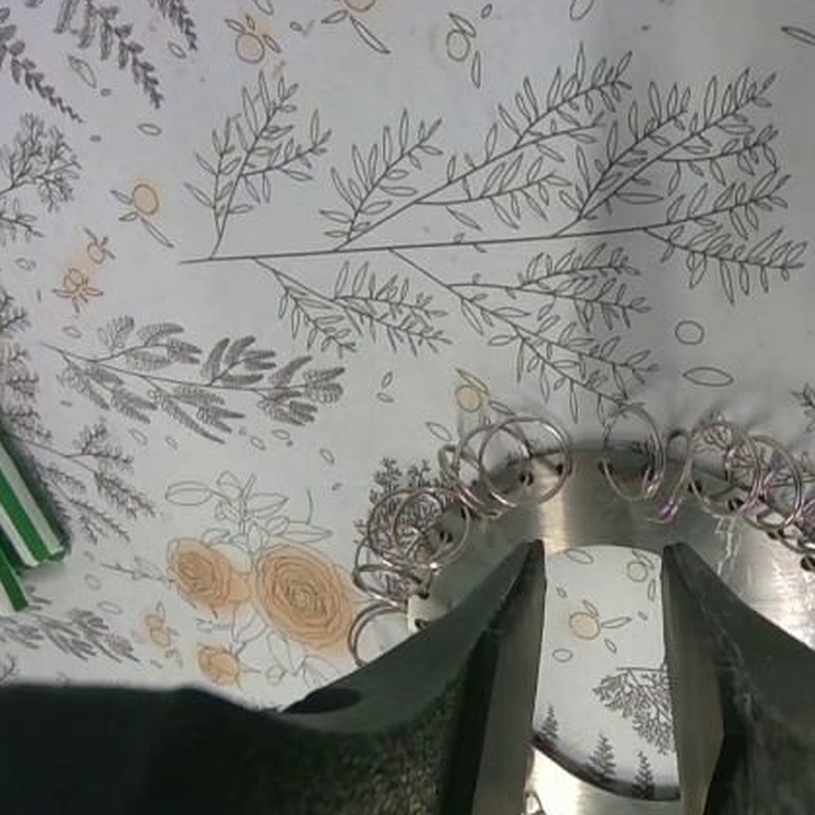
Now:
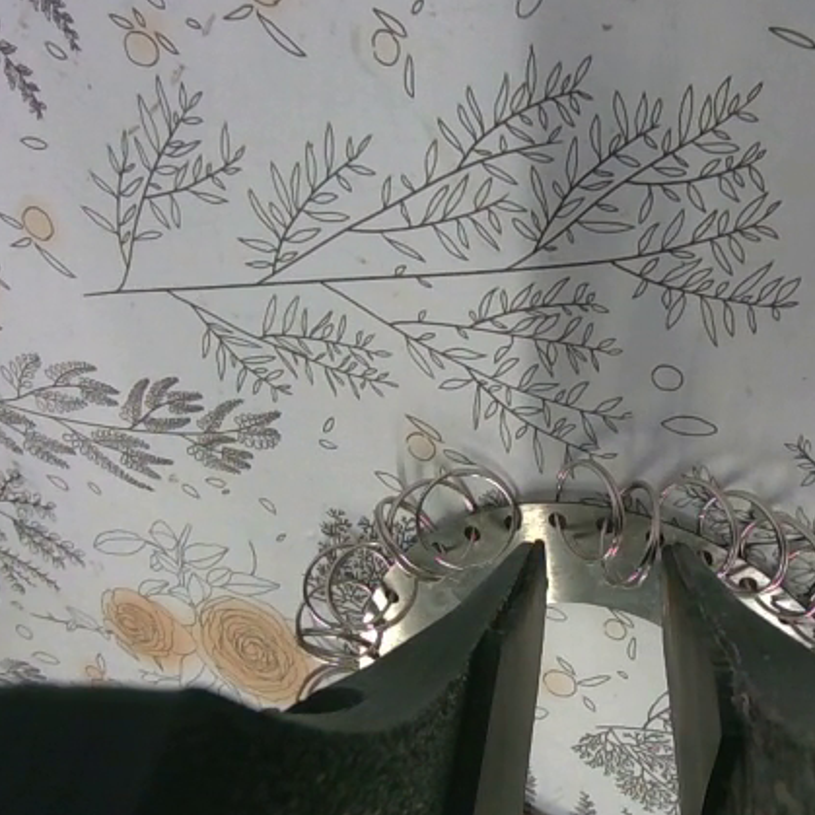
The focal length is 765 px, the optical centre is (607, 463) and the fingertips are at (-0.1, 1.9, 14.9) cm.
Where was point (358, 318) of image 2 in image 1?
[420, 281]
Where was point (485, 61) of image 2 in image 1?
[541, 56]
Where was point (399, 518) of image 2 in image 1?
[457, 464]
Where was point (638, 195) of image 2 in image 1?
[668, 170]
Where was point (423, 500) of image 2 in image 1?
[484, 446]
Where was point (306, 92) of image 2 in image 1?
[387, 83]
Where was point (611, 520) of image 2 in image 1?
[654, 466]
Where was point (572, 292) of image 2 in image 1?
[608, 256]
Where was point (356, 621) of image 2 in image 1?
[405, 564]
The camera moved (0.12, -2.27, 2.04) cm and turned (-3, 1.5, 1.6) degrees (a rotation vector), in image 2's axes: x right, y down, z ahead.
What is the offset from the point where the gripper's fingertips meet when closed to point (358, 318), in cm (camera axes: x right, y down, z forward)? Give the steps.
In image 1: (420, 281)
Lens distortion: small
Corrected for the turn = (420, 281) rotated by (3, -1.5, -1.6) degrees = (390, 242)
Shift in y = 242 - 318 = -76 px
Pixels from centre = 242 - 463 = -221 px
Depth = (focal length * move down - pixels from centre * move ahead) / shift = (765 * (-2.27) - (-221) * 2.04) / (-76) = (-1736.55 - (-450.84)) / (-76) = -1285.71 / (-76) = 16.9 cm
Right of the camera = (x - centre x) * depth / focal length = (358 - 607) * 16.9 / 765 = -5.5 cm
Down from the camera = (y - centre y) * depth / focal length = (318 - 463) * 16.9 / 765 = -3.2 cm
Offset = (right, down, depth) - fingertips = (-5.5, -3.2, 16.9) - (-0.1, 1.9, 14.9) = (-5.4, -5.1, 2.0) cm
Would closing now pinch that exact spot? no
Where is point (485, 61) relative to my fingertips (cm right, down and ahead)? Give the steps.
In image 1: (541, 56)
Lens distortion: small
Corrected for the turn = (541, 56) rotated by (3, -1.5, -1.6) degrees = (506, 4)
Shift in y = 4 - 61 = -57 px
Pixels from centre = 4 - 463 = -459 px
Depth = (focal length * move down - pixels from centre * move ahead) / shift = (765 * (-2.27) - (-459) * 2.04) / (-57) = (-1736.55 - (-936.36)) / (-57) = -800.19 / (-57) = 14.0 cm
Right of the camera = (x - centre x) * depth / focal length = (485 - 607) * 14.0 / 765 = -2.2 cm
Down from the camera = (y - centre y) * depth / focal length = (61 - 463) * 14.0 / 765 = -7.4 cm
Offset = (right, down, depth) - fingertips = (-2.2, -7.4, 14.0) - (-0.1, 1.9, 14.9) = (-2.1, -9.3, -0.9) cm
Would closing now pinch that exact spot? no
